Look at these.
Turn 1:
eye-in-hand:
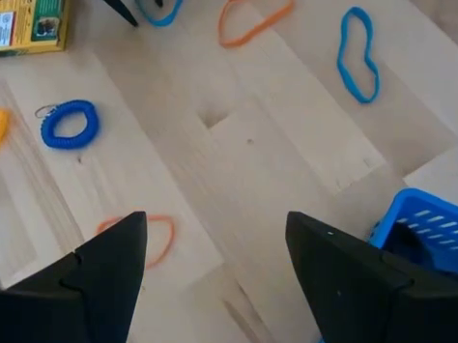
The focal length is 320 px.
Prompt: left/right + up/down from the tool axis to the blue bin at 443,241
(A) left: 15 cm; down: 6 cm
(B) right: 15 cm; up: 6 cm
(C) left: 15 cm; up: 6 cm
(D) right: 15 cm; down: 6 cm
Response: (D) right: 15 cm; down: 6 cm

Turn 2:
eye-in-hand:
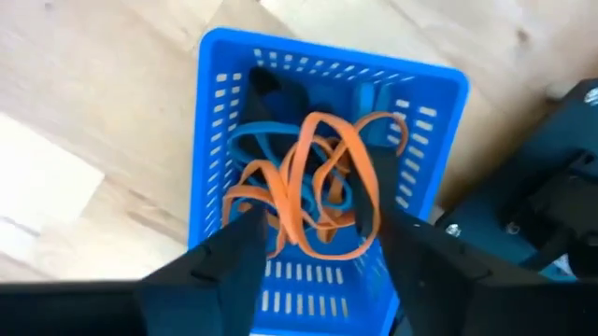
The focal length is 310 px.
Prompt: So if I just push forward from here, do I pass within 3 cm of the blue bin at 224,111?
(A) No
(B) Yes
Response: (A) No

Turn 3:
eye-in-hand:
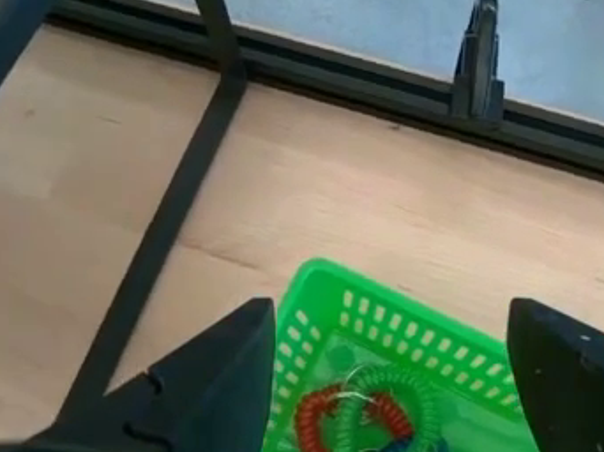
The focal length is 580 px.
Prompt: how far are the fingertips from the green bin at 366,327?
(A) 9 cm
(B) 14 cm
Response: (B) 14 cm

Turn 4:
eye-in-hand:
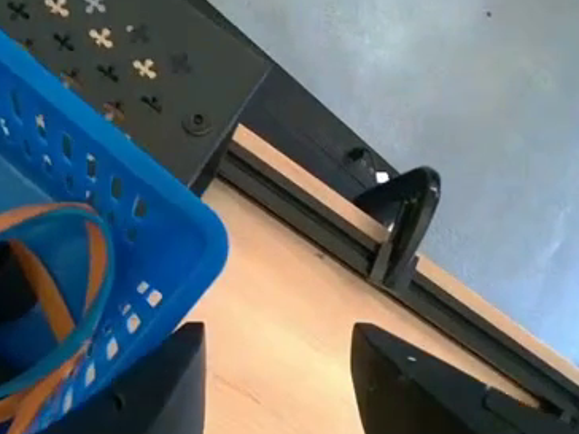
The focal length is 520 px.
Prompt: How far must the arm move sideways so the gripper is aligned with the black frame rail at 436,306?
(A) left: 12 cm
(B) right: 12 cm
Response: (B) right: 12 cm

